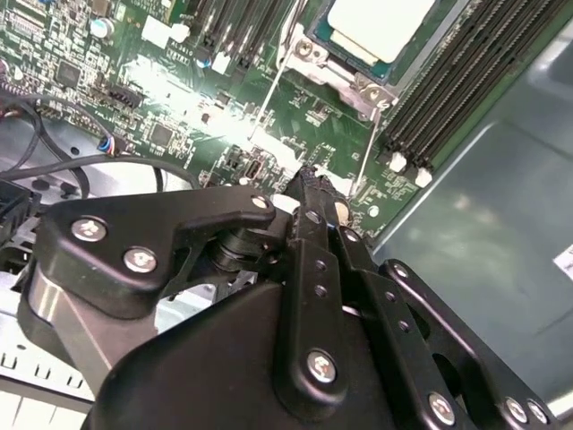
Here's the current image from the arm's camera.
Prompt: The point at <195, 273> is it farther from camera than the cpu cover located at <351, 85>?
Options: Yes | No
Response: No

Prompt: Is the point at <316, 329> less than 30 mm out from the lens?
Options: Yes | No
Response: No

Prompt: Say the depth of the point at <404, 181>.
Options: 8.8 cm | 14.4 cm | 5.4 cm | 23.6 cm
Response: 23.6 cm

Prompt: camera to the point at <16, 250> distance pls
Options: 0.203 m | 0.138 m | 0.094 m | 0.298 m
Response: 0.203 m

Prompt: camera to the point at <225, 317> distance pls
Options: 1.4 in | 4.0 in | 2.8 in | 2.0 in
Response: 2.8 in

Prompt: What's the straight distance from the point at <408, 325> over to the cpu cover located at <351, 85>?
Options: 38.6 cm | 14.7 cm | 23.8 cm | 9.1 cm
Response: 14.7 cm

